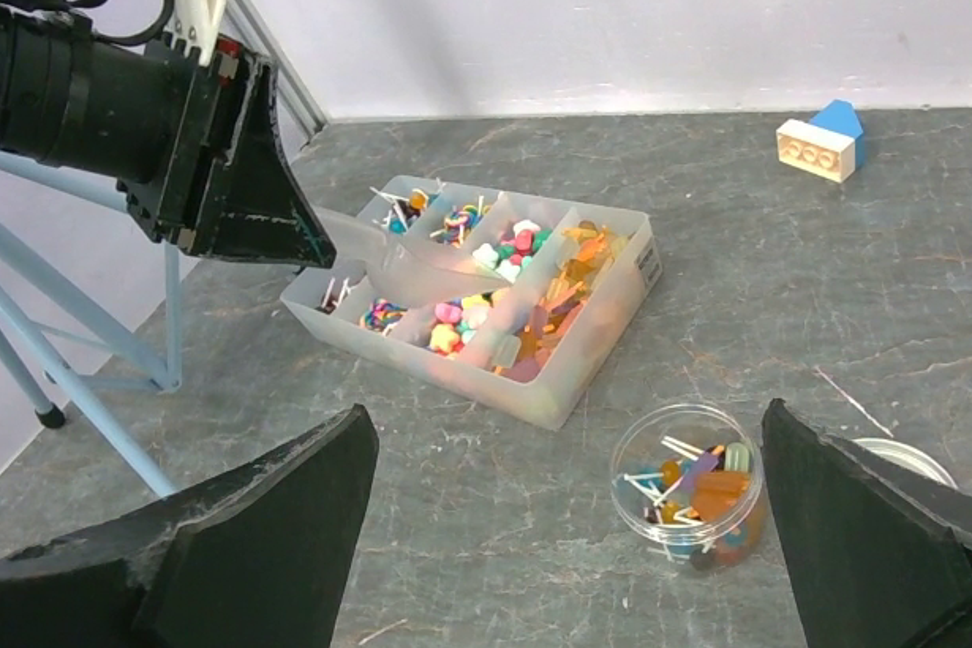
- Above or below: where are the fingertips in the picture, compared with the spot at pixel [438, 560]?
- The fingertips appear above the spot at pixel [438, 560] in the picture.
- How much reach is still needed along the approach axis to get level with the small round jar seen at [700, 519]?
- The small round jar seen at [700, 519] is 82 mm ahead.
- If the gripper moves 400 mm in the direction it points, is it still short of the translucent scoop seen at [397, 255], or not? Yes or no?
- no
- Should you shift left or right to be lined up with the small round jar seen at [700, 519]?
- I'd say right.
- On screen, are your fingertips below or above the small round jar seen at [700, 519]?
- In the shot, the fingertips are above the small round jar seen at [700, 519].
